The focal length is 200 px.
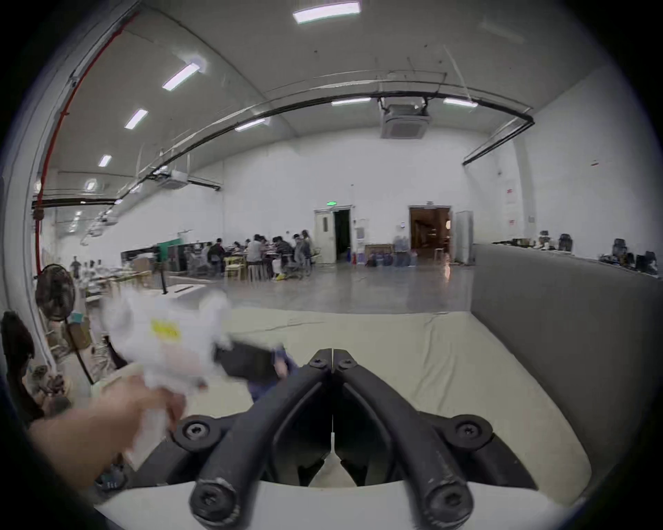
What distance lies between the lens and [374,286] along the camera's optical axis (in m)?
4.043

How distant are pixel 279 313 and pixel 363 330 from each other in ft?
2.296

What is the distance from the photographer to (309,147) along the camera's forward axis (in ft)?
22.642

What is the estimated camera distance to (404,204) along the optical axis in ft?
21.543

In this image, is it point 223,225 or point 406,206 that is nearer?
point 406,206

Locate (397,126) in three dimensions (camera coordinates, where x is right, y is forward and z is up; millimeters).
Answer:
(1338, 3177, 2809)

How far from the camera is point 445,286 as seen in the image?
365.2 cm

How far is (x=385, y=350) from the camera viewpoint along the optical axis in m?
0.917

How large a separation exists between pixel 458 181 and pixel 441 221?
1.781 meters

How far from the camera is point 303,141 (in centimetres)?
690.5

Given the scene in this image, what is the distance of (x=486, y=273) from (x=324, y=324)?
1119mm

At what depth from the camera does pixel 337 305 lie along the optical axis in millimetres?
3067

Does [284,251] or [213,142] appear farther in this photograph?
[213,142]

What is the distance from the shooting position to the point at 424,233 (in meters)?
7.357

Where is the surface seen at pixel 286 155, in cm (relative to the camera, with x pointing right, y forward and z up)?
(-186.4, 713.8, 453.0)

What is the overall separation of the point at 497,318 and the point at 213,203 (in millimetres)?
10468

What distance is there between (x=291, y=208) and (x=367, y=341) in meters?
7.166

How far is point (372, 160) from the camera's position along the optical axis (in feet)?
21.426

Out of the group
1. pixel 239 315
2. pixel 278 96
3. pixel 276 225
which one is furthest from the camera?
pixel 276 225

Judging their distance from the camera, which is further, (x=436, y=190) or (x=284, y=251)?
(x=436, y=190)

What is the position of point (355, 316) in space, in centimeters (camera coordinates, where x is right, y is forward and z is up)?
(17.8, 138.7, -37.4)

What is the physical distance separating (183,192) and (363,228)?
9890 mm

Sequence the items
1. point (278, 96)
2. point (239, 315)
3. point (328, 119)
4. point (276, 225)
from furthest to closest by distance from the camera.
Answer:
point (276, 225) → point (328, 119) → point (278, 96) → point (239, 315)
